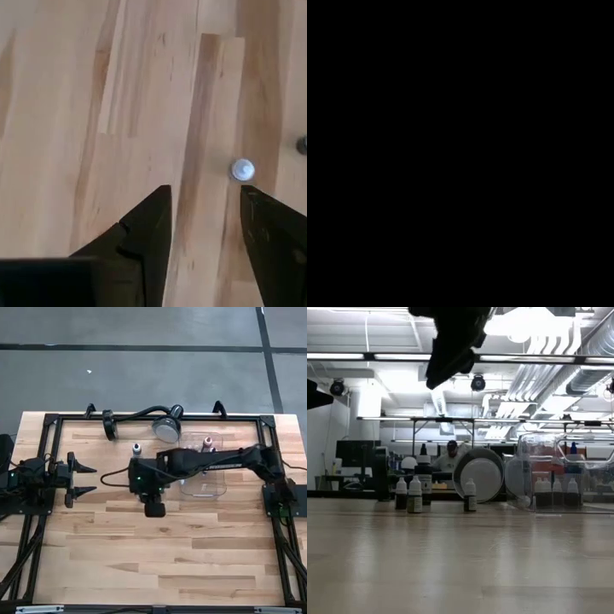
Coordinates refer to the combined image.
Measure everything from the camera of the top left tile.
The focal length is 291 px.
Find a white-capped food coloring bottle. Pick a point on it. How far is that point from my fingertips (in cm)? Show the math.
Where the fingertips would meet: at (208, 196), depth: about 10.9 cm
White-capped food coloring bottle: at (243, 169), depth: about 23.3 cm
Ahead = object depth - fingertip depth = 23.3 - 10.9 = 12.4 cm
Right of the fingertips: about 4.0 cm
Down from the fingertips: about 0.0 cm
Distance = sqrt(ahead^2 + right^2 + down^2) = sqrt(12.4^2 + 4.0^2 + 0.0^2) = 13.0 cm
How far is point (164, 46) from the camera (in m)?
0.290
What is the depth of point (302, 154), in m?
0.272
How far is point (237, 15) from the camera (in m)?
0.290
